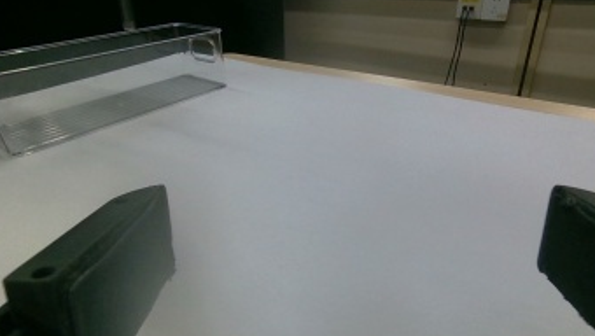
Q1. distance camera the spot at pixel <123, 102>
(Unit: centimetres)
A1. Around 41.3 centimetres

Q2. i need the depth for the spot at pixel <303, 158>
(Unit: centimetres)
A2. Around 32.4 centimetres

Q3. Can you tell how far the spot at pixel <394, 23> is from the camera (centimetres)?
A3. Around 151.6 centimetres

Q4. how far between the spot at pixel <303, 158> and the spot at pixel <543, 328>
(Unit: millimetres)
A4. Around 208 millimetres

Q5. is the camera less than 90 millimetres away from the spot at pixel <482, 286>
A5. No

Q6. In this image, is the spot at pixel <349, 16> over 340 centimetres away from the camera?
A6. No

